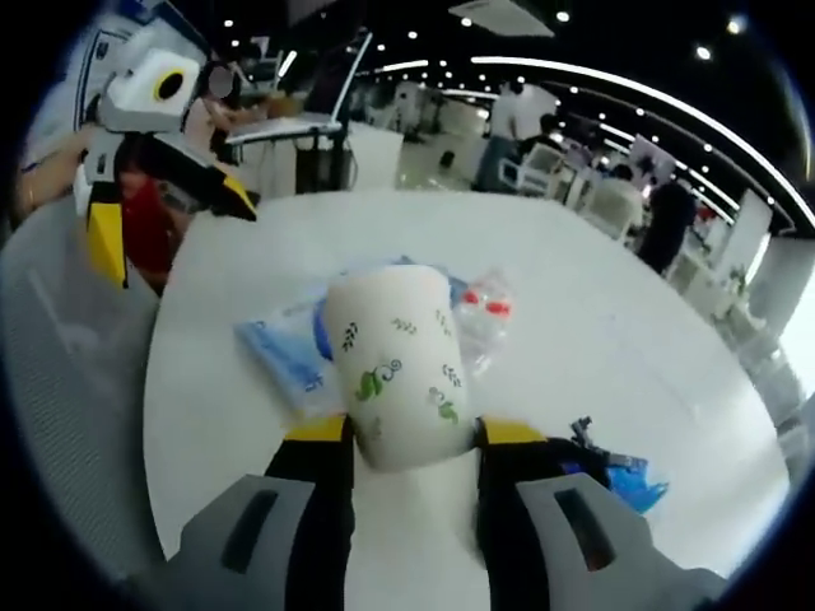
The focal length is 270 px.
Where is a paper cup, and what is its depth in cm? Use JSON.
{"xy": [389, 318], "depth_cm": 10.2}
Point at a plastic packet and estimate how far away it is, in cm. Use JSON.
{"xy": [481, 312], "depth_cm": 21.8}
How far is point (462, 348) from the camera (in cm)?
19.9
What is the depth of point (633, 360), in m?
0.279
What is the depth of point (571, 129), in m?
2.410
